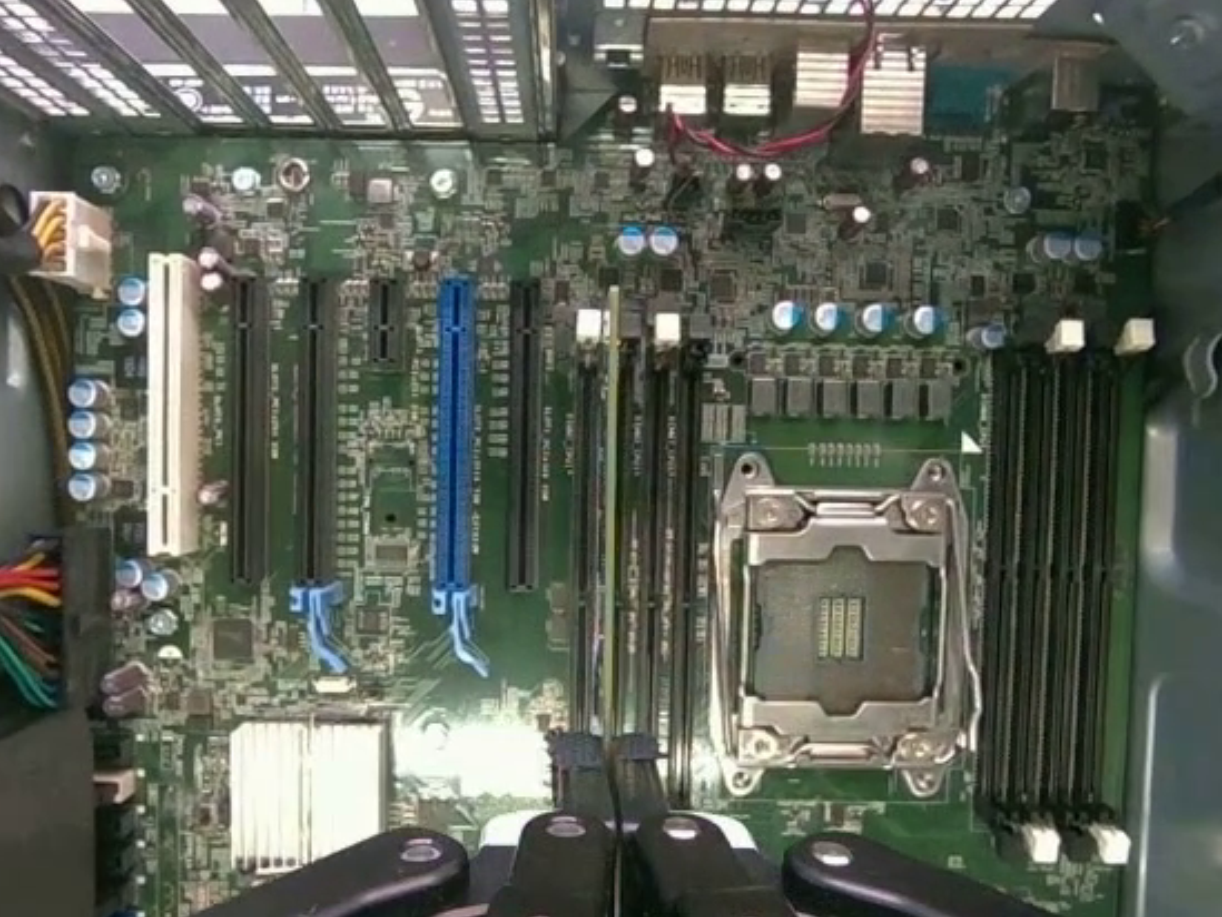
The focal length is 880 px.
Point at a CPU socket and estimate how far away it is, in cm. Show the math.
Location: (844, 666)
Endpoints: (845, 490), (845, 766)
Apparent size = 766 - 490 = 276 px
Physical size ≈ 8.3 cm
Distance = focal length · physical size / apparent size = 880 · 8.3 / 276 = 26.5 cm
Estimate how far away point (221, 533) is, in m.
0.262
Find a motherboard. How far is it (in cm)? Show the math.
Location: (493, 452)
Endpoints: (80, 500), (1135, 509)
Apparent size = √((1135 - 80)² + (509 - 500)²) = 1055 px
Physical size ≈ 31.7 cm
Distance = focal length · physical size / apparent size = 880 · 31.7 / 1055 = 26.4 cm
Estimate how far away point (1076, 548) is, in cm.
26.0
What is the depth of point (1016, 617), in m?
0.263
